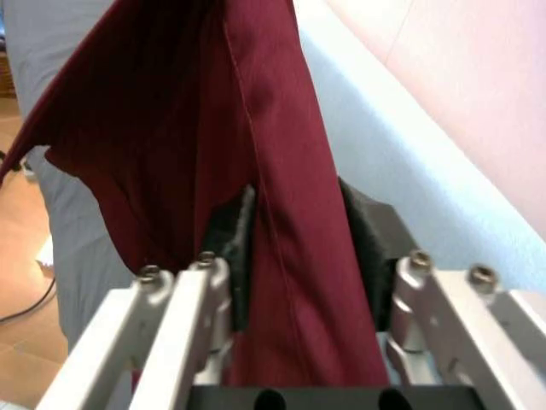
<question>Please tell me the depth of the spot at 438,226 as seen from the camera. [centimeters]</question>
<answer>The estimated depth of the spot at 438,226 from the camera is 53.2 cm.</answer>
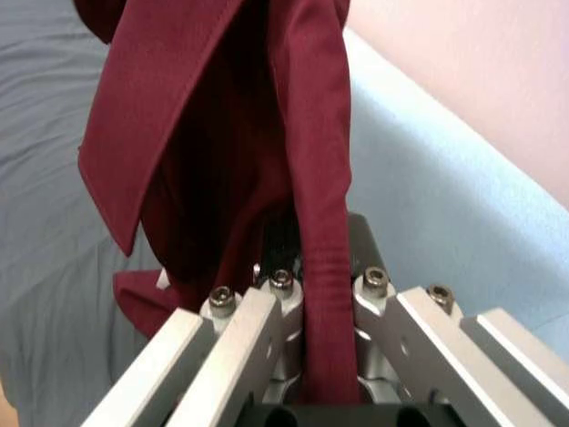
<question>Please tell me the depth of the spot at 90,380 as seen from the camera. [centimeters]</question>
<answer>The estimated depth of the spot at 90,380 from the camera is 45.0 cm.</answer>
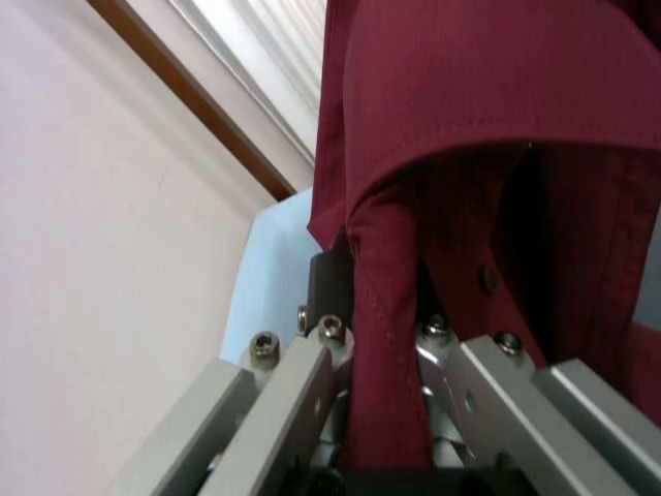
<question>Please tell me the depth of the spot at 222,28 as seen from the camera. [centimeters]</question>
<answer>The estimated depth of the spot at 222,28 from the camera is 96.1 cm.</answer>
